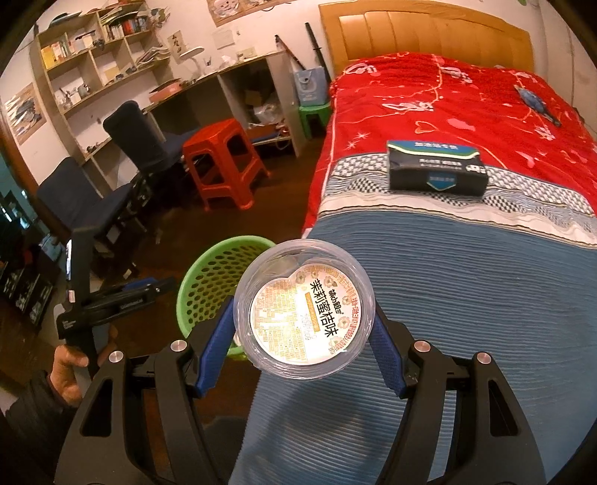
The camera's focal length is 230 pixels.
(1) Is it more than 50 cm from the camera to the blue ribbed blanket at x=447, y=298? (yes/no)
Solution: no
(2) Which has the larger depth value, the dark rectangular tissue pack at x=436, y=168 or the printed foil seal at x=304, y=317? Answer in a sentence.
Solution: From the camera's viewpoint, the farther of the dark rectangular tissue pack at x=436, y=168 and the printed foil seal at x=304, y=317 is the dark rectangular tissue pack.
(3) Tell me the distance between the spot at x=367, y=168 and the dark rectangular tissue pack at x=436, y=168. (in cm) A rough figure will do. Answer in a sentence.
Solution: Going straight from the spot at x=367, y=168 to the dark rectangular tissue pack at x=436, y=168 covers 14 cm.
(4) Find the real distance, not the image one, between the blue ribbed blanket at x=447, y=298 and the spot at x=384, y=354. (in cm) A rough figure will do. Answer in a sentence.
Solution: The real-world distance between the blue ribbed blanket at x=447, y=298 and the spot at x=384, y=354 is approximately 17 cm.
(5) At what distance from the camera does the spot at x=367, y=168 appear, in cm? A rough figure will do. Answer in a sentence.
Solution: Looking through the camera, the spot at x=367, y=168 is about 40 cm away.
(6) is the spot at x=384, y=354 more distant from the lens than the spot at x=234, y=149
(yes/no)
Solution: no
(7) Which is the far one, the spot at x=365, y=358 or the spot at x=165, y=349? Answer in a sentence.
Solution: Between the spot at x=365, y=358 and the spot at x=165, y=349, the greater distance from the camera belongs to the spot at x=365, y=358.
